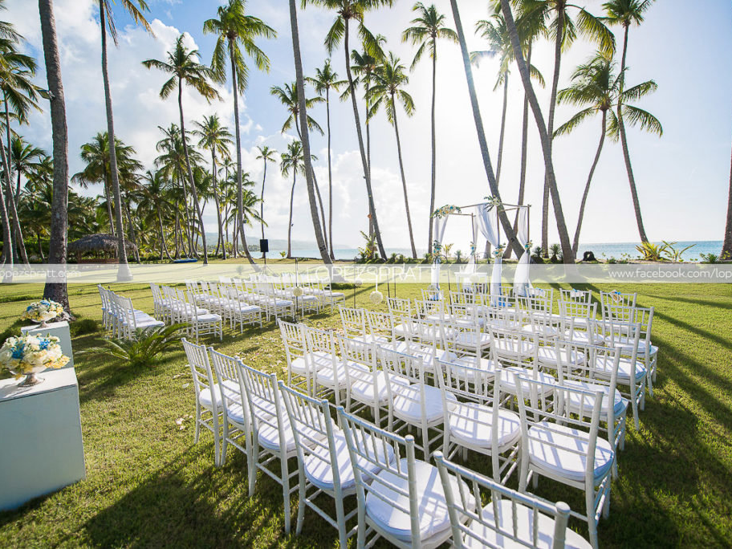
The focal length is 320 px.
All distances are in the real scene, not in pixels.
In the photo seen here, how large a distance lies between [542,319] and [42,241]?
4516 centimetres

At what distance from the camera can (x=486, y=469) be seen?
272 centimetres

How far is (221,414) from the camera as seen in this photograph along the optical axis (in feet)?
11.7

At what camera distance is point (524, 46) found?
15.0m

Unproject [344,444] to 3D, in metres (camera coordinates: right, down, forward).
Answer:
(-0.14, 1.18, 2.22)

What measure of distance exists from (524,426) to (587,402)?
3.20ft

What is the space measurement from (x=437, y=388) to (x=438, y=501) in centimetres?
155

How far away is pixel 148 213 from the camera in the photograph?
38.1 meters

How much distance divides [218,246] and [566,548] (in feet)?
154

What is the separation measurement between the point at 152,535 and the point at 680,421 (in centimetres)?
481

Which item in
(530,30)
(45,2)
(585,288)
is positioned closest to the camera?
(45,2)

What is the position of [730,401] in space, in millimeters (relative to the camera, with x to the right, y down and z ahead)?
(4101, 1430, 3521)

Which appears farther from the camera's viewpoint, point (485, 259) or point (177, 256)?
point (177, 256)

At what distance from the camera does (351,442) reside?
1.61m

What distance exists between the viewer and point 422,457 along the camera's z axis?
120 inches

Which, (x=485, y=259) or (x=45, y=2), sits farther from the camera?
(x=485, y=259)

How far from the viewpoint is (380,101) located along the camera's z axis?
22335 mm

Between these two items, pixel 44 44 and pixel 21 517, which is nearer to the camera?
pixel 21 517

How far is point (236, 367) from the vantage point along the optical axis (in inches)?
95.4

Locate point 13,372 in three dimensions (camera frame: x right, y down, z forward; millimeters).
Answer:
(-2752, 763, 2544)

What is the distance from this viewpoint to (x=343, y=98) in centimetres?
2203

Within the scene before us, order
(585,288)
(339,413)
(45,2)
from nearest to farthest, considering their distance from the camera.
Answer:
1. (339,413)
2. (45,2)
3. (585,288)

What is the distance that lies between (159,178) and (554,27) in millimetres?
36967
